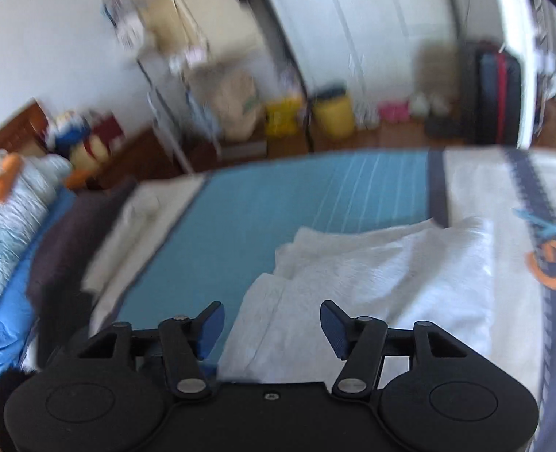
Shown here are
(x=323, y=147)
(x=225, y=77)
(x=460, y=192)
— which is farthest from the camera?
(x=225, y=77)

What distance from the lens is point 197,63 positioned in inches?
45.80

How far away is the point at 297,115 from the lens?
5.504 feet

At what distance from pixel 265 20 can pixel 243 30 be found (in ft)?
0.707

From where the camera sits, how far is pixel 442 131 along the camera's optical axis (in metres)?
1.118

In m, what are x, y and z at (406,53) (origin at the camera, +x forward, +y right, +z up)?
(1.295, 0.795, 1.080)

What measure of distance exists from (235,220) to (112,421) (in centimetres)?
44.0

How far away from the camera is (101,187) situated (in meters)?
1.051

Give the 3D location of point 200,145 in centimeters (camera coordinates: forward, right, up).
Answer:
(174.9, -52.2, 55.4)

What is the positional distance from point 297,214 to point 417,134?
44.32 inches

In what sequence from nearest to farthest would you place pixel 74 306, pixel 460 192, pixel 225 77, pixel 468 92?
pixel 460 192, pixel 74 306, pixel 468 92, pixel 225 77

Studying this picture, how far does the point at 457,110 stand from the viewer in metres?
1.210

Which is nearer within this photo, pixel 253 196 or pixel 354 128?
pixel 253 196

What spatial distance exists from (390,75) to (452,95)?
1.424 feet

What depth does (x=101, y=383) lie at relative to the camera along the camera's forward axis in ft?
0.154

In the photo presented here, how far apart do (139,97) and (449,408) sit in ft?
6.811

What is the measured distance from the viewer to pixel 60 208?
24.96 inches

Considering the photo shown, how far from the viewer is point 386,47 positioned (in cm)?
130.5

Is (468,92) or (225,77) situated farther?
(225,77)

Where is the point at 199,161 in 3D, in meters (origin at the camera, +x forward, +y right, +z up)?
(1.657, -0.495, 0.418)

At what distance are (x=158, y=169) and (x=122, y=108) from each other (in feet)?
2.054

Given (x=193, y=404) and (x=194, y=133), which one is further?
(x=194, y=133)

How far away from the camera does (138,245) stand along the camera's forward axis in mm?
576
